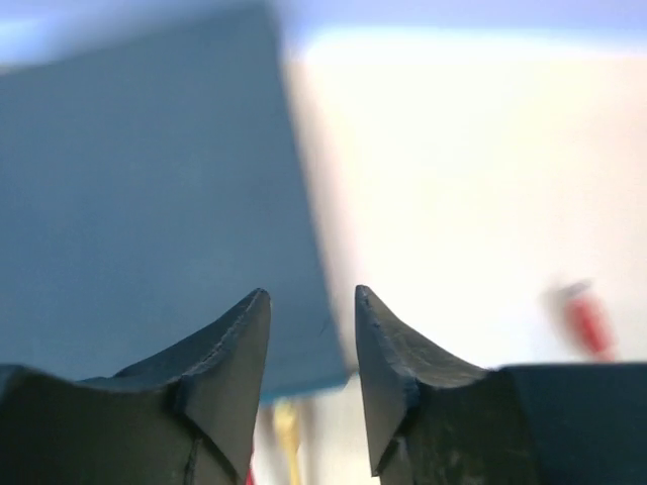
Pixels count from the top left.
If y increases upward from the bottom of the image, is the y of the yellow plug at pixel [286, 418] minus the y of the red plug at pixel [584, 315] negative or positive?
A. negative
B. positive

A.

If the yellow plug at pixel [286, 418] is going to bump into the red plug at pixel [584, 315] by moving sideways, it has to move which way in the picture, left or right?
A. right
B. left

A.

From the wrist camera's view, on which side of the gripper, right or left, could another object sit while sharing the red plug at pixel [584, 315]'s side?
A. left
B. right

B.

